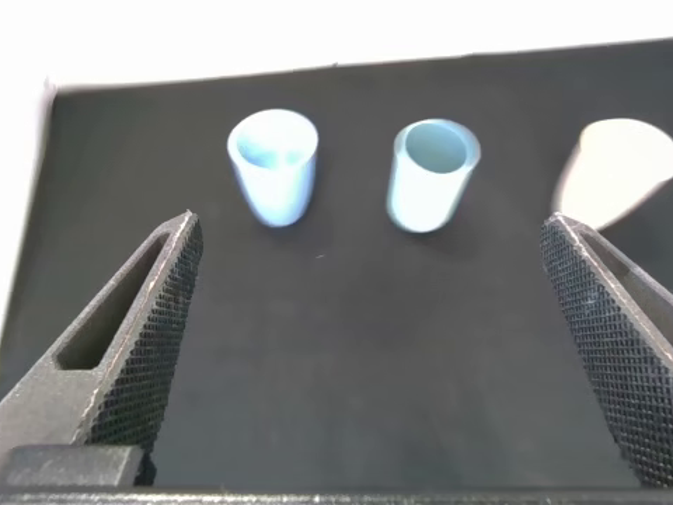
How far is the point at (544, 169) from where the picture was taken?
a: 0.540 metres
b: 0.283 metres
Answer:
a
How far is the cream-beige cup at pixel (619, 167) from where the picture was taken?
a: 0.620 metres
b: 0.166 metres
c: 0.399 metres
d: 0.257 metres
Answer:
c
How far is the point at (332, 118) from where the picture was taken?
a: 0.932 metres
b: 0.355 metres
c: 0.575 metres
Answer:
c
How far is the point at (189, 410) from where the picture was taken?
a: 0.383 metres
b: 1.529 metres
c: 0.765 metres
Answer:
a
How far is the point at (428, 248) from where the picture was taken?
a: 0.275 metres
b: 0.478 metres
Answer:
b
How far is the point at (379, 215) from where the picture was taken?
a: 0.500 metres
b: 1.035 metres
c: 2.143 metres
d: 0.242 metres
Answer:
a
